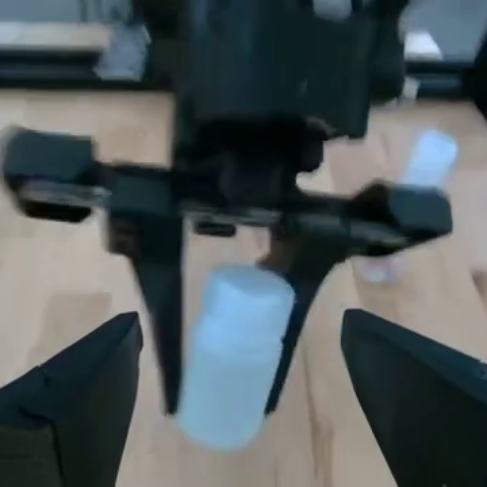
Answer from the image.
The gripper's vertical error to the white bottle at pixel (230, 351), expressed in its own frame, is 3 cm down.
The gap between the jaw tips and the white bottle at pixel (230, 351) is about 4 cm.
